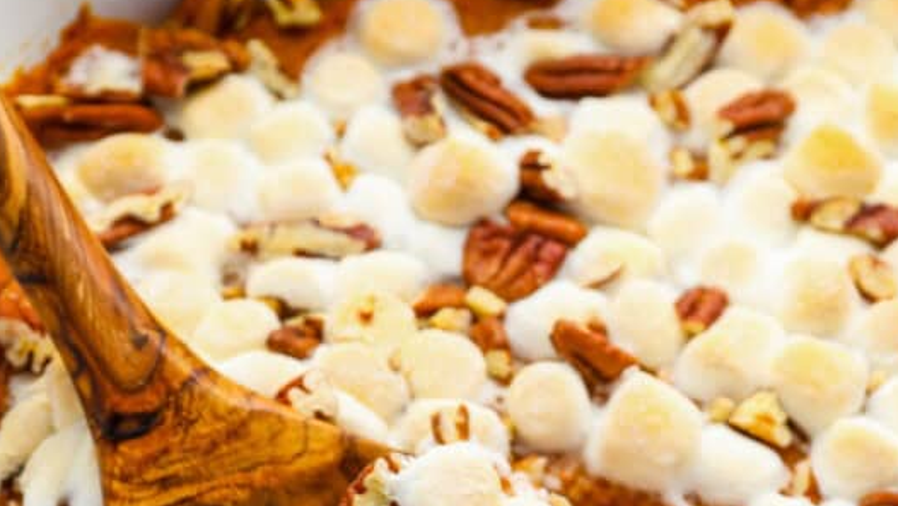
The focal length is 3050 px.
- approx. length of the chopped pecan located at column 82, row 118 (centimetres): 2.2
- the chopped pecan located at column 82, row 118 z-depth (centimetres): 48.2
